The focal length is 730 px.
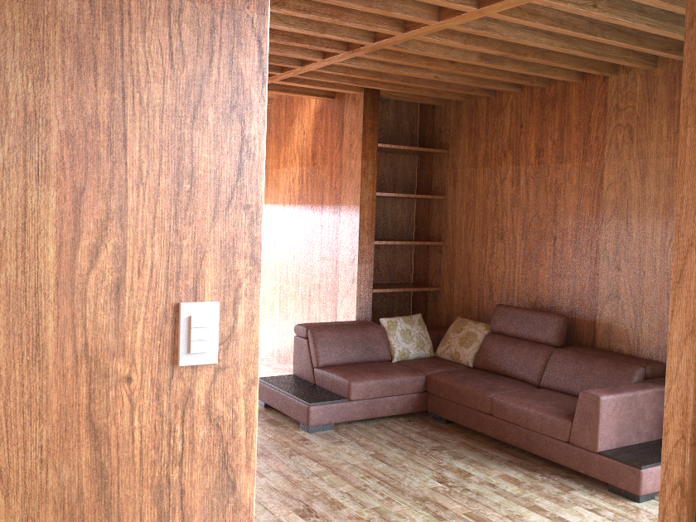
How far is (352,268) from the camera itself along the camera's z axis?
225 inches

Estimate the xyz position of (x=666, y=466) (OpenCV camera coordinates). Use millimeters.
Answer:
(1072, 690, 2487)

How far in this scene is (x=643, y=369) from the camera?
4.19 meters

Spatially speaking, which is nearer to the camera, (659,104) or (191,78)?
(191,78)

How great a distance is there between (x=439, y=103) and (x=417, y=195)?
2.60 feet

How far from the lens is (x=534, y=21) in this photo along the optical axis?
3455mm

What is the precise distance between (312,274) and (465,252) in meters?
1.31

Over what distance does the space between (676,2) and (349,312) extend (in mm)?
3342

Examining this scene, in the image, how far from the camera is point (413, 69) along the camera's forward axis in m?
4.81

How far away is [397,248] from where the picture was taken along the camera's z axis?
6.35m

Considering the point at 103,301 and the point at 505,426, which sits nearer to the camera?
the point at 103,301

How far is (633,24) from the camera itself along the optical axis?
3427 mm

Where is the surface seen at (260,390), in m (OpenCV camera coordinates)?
(-0.61, 0.90, 5.13)

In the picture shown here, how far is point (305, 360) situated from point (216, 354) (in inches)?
147

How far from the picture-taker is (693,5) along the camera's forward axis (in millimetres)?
2386

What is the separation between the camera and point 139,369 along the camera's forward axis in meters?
1.41

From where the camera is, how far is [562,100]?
16.4ft

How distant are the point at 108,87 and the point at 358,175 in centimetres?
434

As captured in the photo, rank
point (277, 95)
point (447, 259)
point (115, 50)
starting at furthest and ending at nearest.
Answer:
point (277, 95)
point (447, 259)
point (115, 50)

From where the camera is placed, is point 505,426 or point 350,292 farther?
point 350,292

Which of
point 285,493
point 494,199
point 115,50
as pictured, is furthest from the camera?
point 494,199

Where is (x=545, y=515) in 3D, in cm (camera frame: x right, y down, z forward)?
(91, 118, 342)

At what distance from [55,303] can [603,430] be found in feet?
10.5
